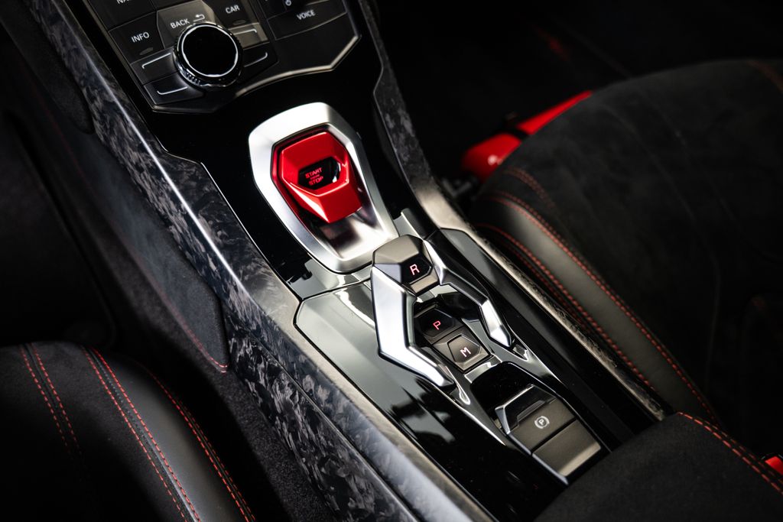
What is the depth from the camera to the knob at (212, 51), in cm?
42.0
